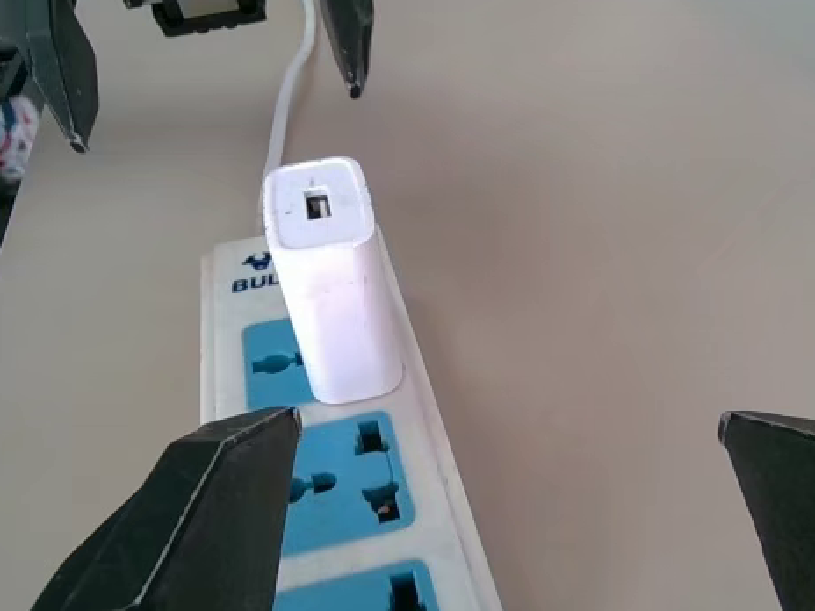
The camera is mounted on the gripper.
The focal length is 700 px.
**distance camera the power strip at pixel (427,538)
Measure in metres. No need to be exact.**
0.15 metres

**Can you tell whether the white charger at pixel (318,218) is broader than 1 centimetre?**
Yes

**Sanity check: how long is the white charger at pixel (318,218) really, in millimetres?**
59 millimetres

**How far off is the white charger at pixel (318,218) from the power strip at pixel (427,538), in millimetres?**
74 millimetres

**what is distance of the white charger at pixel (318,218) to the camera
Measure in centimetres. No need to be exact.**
15 centimetres

